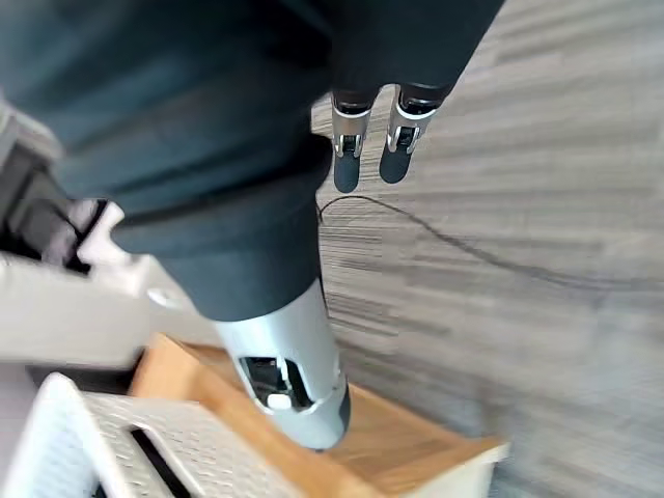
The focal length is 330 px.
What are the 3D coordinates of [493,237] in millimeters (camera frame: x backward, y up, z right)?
(-600, 50, 322)

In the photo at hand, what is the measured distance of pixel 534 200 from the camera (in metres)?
0.579

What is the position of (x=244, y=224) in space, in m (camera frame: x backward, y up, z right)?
(-0.060, 0.007, -0.013)

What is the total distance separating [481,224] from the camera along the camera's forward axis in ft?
2.028

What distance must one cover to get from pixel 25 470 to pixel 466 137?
2.728 feet

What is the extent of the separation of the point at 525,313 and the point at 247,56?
0.610 meters

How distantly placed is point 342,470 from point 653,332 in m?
0.477

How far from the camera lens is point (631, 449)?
1.362 feet

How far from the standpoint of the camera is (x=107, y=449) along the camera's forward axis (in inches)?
8.46

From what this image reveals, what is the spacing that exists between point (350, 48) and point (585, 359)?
583mm

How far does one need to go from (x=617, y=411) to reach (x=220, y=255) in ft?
1.957

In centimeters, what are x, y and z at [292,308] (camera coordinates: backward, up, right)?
(-7.6, -1.0, -0.6)

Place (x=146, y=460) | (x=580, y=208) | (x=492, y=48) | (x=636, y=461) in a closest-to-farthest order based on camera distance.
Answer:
(x=146, y=460) < (x=636, y=461) < (x=580, y=208) < (x=492, y=48)

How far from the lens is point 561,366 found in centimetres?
48.6

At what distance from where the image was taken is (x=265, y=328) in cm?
7.4

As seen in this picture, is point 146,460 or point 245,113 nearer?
point 245,113

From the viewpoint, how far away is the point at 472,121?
2.274ft

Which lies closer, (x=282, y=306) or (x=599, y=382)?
(x=282, y=306)

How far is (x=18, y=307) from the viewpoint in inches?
21.97

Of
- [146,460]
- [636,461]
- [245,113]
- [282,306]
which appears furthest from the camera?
[636,461]

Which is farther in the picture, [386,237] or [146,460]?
[386,237]

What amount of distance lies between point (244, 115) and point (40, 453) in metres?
0.385

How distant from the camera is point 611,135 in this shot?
0.540m
